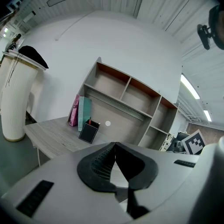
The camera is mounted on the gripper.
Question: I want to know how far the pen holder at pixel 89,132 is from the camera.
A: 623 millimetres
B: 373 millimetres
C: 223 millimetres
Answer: B

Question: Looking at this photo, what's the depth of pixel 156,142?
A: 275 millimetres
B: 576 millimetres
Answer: B

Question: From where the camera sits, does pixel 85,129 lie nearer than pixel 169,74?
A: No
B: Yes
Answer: B

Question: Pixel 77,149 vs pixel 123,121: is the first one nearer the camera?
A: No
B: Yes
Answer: B

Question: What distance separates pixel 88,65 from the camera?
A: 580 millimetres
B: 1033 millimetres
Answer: A

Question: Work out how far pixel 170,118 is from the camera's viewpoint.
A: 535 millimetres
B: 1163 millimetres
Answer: A

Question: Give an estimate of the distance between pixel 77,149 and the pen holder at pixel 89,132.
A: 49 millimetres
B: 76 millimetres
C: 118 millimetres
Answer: C

